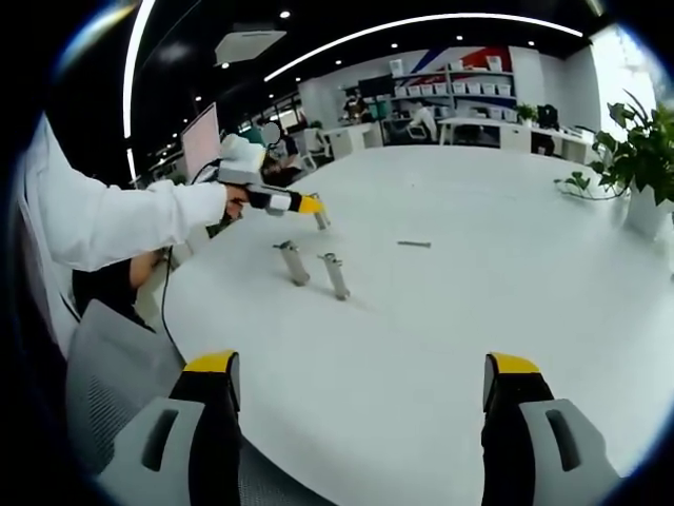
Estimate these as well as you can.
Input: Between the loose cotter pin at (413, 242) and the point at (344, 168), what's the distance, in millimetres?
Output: 617 mm.
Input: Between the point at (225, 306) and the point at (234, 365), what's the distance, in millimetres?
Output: 290 mm.
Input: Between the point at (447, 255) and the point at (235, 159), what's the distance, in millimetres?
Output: 339 mm.
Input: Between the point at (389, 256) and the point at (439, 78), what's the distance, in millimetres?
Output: 5475 mm.
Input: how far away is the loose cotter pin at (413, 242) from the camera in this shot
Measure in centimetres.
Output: 33.7 cm.
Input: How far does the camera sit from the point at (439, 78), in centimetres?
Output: 349.1 cm.
